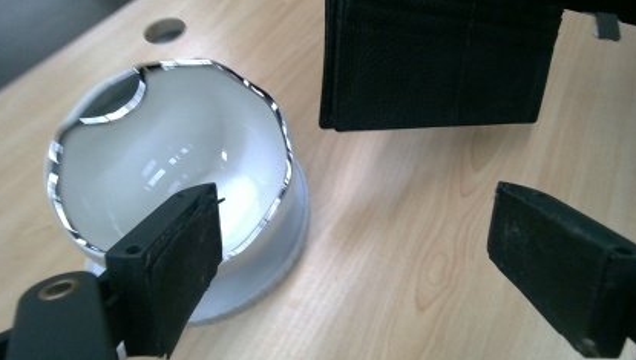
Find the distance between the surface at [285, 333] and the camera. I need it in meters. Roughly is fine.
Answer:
0.22 m
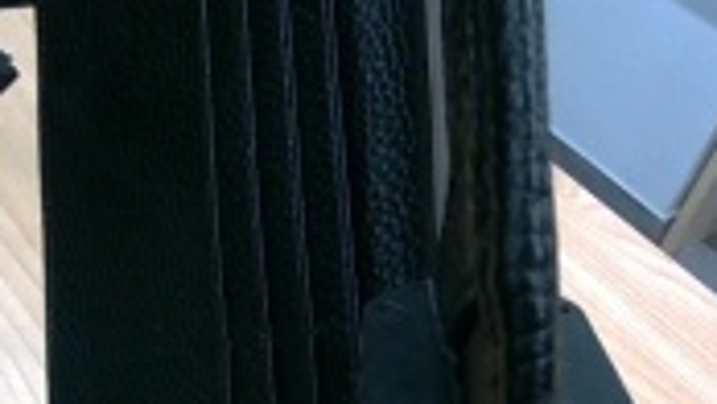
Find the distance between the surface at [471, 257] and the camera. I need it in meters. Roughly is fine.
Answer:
0.08 m
